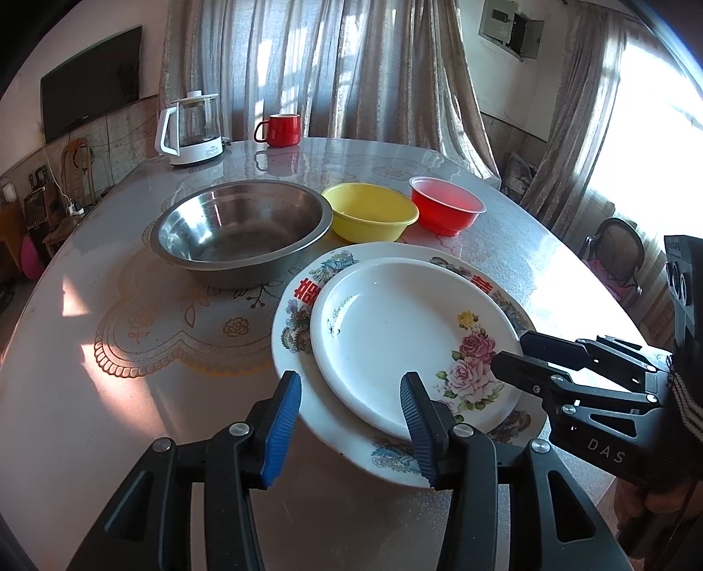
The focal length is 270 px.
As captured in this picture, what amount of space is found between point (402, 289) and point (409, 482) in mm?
154

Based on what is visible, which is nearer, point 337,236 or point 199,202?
point 199,202

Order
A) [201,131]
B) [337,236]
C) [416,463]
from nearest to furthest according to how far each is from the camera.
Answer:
[416,463]
[337,236]
[201,131]

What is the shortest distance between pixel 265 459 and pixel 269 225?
0.861 ft

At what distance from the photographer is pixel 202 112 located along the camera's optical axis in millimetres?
412

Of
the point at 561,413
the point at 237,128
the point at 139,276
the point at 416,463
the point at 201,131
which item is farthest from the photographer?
the point at 237,128

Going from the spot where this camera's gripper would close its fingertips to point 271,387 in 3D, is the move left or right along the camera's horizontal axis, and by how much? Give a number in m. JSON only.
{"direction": "left", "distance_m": 0.052}

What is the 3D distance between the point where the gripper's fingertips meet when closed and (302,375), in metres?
0.027

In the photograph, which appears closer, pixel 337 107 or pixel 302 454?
pixel 302 454

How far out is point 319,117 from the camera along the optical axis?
4.811 feet

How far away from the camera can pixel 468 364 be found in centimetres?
18.1

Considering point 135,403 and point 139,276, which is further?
point 139,276

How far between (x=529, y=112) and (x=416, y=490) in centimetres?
313.0

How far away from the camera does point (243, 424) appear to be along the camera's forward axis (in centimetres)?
7.7

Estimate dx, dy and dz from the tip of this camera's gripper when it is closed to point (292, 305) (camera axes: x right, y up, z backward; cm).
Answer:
(-3.7, 3.6, -4.2)

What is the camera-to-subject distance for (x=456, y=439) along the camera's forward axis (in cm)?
7.1

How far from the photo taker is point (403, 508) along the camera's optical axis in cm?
12.4

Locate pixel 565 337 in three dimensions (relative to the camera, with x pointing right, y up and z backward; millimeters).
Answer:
(254, -36, -241)

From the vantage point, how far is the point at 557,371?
11.2 cm

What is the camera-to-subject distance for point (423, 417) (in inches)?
3.36

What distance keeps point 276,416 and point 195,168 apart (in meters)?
0.602

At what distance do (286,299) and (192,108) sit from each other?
56.3 centimetres

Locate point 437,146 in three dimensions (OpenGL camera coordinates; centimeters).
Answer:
(57.7, 105.4, -147.7)

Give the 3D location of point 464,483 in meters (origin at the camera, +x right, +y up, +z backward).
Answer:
(0.029, -0.045, -0.053)

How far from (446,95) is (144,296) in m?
1.990

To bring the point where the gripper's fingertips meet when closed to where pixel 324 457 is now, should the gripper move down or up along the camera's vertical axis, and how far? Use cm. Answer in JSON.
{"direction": "down", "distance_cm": 5.5}

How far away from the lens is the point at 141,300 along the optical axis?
0.204 m
